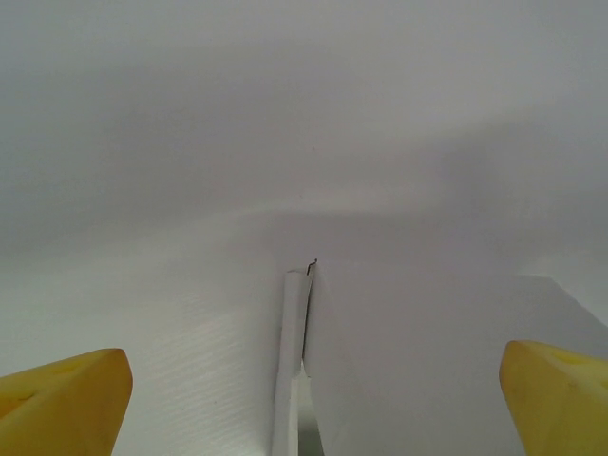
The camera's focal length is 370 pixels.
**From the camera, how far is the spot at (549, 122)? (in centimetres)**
I'd estimate 28.9cm.

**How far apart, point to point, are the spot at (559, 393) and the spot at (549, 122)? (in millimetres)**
Around 284mm.

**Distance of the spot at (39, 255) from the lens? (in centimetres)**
I'd say 17.3cm.

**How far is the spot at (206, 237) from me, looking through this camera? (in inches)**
The camera is 7.8in from the spot at (206, 237).

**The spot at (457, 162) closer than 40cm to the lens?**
Yes.

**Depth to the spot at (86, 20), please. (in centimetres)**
The spot at (86, 20) sits about 19.5cm away.

